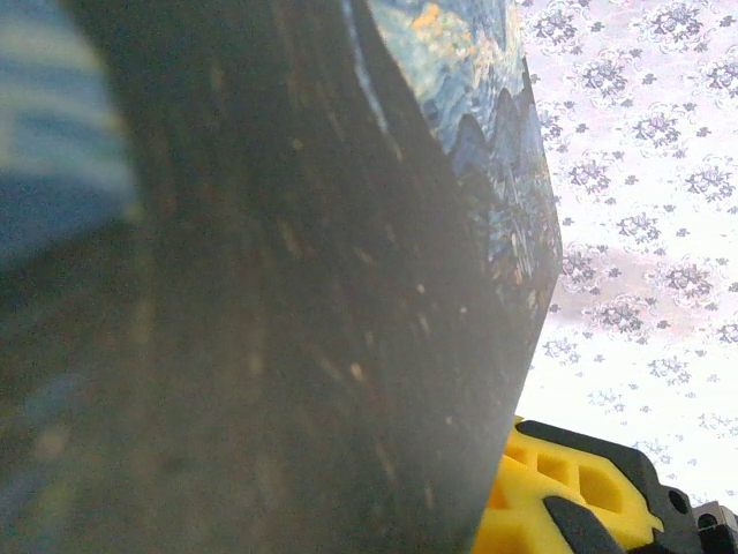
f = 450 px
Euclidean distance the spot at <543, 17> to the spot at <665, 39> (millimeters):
140
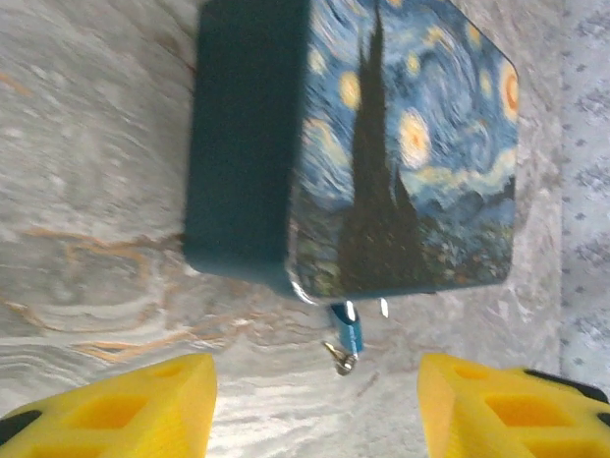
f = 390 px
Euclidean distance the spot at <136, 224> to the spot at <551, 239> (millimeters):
562
